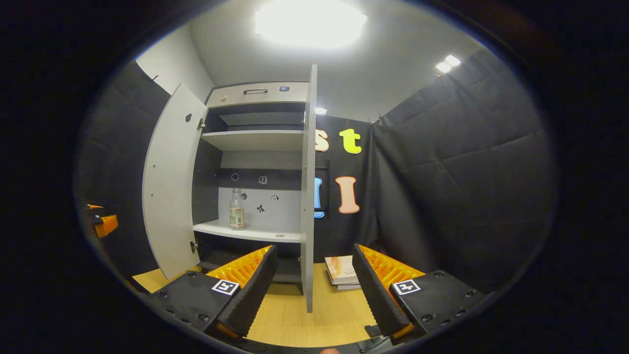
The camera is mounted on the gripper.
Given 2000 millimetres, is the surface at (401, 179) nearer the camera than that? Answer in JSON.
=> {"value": true}
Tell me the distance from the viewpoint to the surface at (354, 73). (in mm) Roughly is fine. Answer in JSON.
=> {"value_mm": 1286}
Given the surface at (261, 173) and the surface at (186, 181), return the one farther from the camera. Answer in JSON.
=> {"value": "surface at (261, 173)"}
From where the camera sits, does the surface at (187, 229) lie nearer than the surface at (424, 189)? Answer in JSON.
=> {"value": true}
